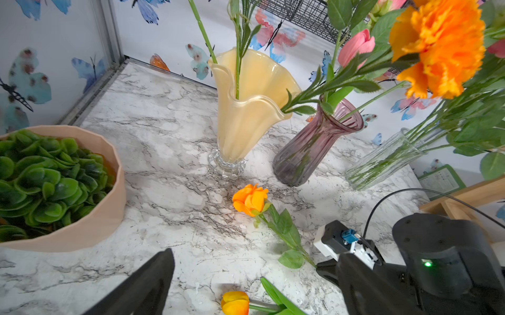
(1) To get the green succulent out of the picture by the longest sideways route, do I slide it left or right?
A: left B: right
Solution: B
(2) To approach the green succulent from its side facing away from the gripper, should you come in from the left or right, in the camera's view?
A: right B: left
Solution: B
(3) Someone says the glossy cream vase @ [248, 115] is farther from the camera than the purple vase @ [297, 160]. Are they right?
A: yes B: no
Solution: B
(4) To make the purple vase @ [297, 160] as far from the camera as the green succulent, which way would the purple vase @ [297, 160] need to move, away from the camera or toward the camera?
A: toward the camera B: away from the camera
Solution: A
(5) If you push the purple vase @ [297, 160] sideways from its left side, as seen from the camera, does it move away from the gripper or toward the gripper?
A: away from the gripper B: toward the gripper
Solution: A
